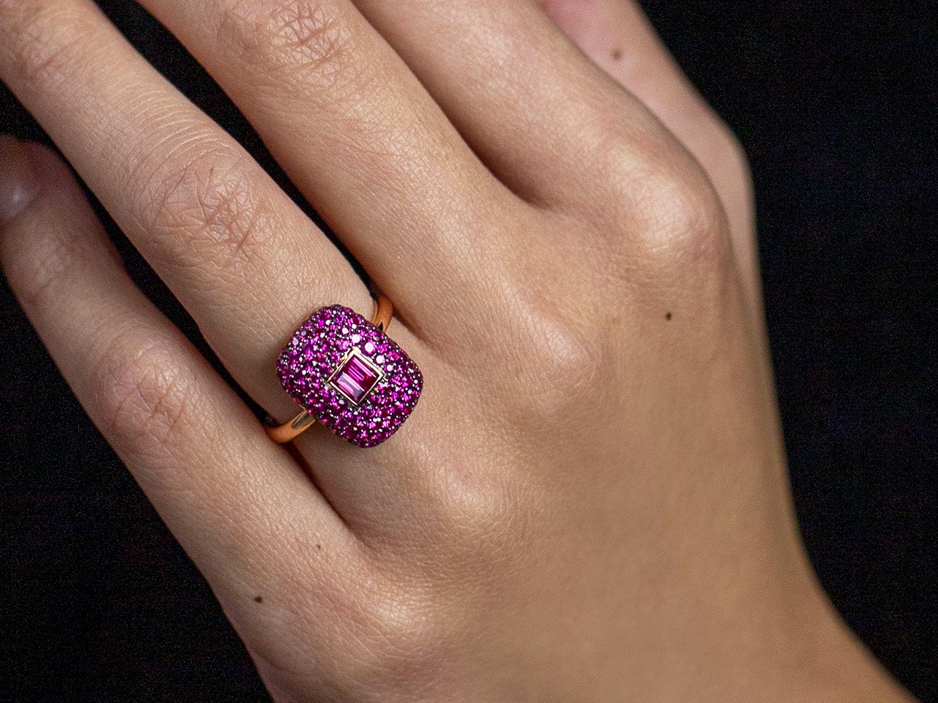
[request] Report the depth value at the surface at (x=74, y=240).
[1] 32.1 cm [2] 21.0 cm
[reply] [1]
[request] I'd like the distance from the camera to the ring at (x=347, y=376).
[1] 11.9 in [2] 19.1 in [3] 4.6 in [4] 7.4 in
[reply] [1]
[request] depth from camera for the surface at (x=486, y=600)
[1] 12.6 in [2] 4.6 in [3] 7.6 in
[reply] [1]
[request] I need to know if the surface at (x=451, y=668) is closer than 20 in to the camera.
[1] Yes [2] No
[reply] [1]
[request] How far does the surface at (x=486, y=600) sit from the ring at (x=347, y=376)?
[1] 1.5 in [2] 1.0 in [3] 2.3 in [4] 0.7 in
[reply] [1]
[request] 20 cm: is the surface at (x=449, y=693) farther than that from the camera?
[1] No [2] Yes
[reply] [2]
